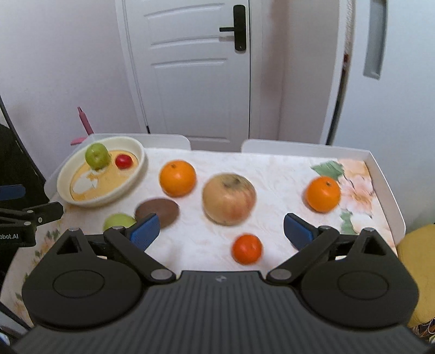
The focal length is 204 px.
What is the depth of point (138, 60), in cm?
113.0
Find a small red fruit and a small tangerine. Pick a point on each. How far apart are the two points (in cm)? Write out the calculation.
Small red fruit: pixel (124, 160), depth ≈ 37.0 cm
Small tangerine: pixel (247, 249), depth ≈ 22.2 cm
Gap across the image ≈ 24.6 cm
Depth gap = 37.0 - 22.2 = 14.8 cm
Distance = √(gap across the image² + depth gap²) = √(24.6² + 14.8²) = 28.7 cm
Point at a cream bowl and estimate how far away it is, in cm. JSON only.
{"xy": [141, 160], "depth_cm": 35.2}
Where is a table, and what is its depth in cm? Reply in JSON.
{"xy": [272, 160], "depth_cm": 38.2}
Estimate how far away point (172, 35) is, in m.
1.003
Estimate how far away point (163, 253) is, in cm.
25.0
